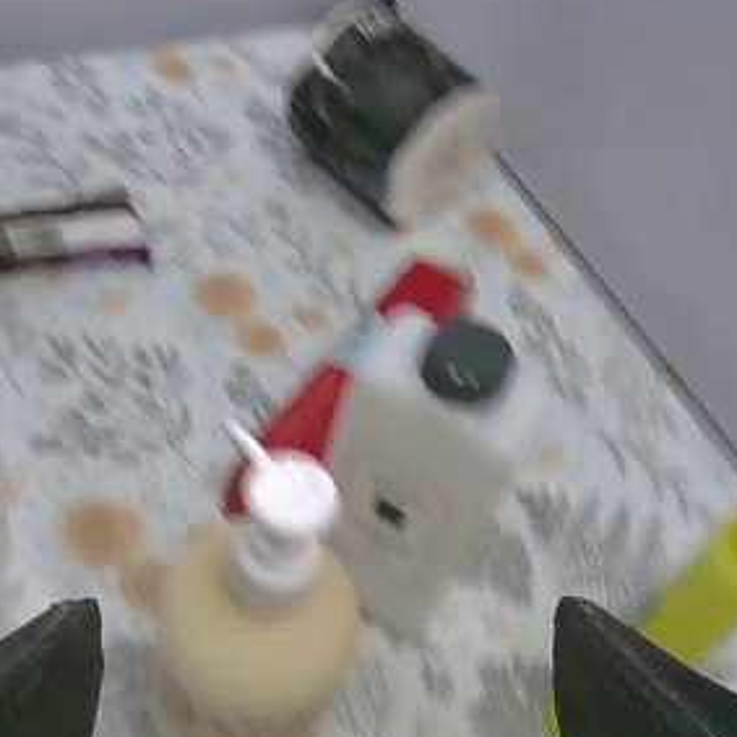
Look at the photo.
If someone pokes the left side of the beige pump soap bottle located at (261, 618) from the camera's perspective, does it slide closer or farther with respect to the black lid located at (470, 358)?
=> closer
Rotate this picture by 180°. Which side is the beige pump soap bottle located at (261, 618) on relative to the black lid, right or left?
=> right
